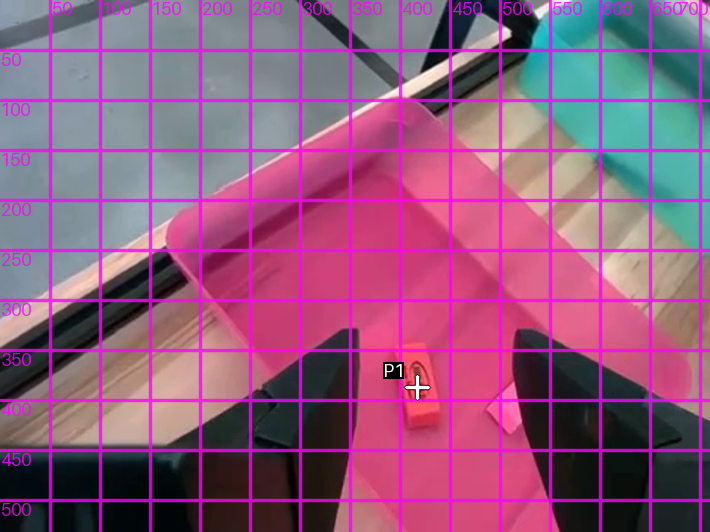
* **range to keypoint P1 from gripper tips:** 0.194 meters
